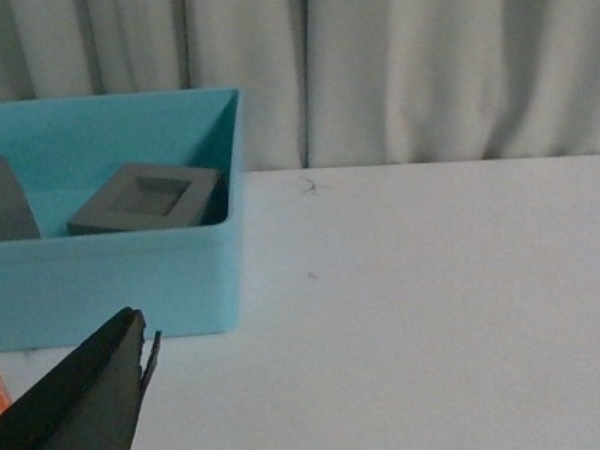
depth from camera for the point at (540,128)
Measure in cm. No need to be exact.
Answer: The point at (540,128) sits about 64 centimeters away.
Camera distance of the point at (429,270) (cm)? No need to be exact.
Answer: It's 52 centimeters away.
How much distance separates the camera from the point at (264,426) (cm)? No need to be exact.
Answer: Around 40 centimeters.
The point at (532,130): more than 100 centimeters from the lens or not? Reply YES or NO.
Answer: NO
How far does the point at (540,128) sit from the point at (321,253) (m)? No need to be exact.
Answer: About 0.29 meters, straight-line.
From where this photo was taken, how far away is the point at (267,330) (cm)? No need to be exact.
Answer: The depth is 47 centimeters.
